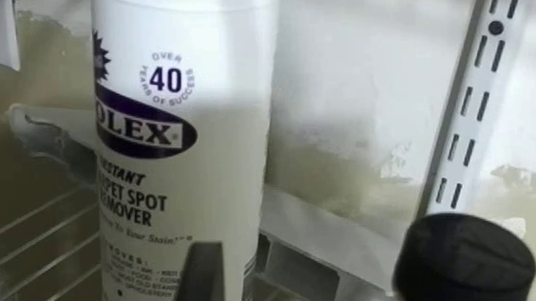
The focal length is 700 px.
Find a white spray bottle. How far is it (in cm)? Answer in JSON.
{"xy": [188, 48], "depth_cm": 27.4}
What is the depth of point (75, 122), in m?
0.534
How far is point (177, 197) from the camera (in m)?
0.306
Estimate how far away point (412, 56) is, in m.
0.442
